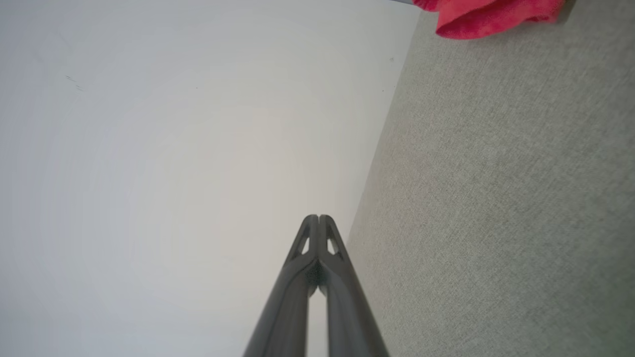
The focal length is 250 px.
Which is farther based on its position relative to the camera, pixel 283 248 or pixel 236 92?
pixel 283 248

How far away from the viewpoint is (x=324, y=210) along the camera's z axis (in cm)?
73.7

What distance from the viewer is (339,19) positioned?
1.751 feet

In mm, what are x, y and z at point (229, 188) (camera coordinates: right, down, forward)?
(-238, 27, 677)

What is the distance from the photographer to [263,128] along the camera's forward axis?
61.7cm

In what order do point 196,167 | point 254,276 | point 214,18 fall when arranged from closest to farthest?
point 214,18
point 196,167
point 254,276

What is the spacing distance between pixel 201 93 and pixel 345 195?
1.461 ft

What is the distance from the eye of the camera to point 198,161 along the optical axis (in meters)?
0.638

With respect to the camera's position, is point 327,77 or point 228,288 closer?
point 327,77

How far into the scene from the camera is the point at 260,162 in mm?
655

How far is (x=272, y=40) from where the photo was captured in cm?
53.9

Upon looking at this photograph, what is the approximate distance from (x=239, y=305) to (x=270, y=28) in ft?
2.681

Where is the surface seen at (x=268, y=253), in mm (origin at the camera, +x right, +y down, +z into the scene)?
(-156, 242, 785)

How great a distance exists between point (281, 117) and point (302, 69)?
116 millimetres

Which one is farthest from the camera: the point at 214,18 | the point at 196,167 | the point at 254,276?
the point at 254,276

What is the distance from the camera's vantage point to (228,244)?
730mm

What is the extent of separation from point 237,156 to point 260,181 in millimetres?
88

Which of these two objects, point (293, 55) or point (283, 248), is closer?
point (293, 55)

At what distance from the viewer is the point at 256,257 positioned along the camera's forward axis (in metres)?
0.771

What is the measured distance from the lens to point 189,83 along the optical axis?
1.794 feet

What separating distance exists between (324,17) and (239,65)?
20.4 cm

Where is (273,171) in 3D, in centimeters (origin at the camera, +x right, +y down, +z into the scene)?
(-11.6, -1.9, 66.8)

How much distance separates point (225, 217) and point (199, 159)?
0.179 m
